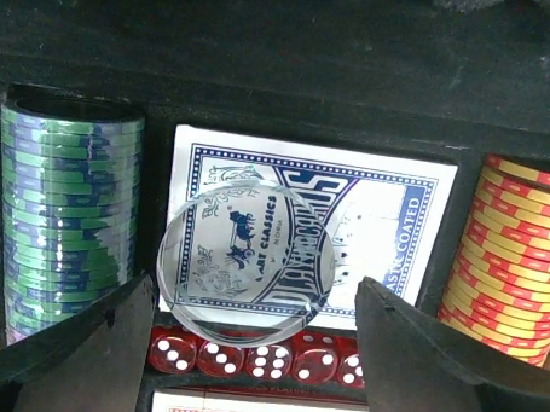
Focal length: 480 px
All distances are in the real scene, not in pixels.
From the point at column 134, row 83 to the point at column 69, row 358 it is 70 millimetres.
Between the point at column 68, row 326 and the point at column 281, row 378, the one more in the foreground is the point at column 68, row 326.
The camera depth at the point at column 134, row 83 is 121 millimetres.
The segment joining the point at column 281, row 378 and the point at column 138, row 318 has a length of 75 millimetres.
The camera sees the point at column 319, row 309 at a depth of 166 millimetres.
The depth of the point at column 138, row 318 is 128 millimetres.
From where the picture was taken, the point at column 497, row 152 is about 143 millimetres away.
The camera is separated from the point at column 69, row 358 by 81 millimetres.
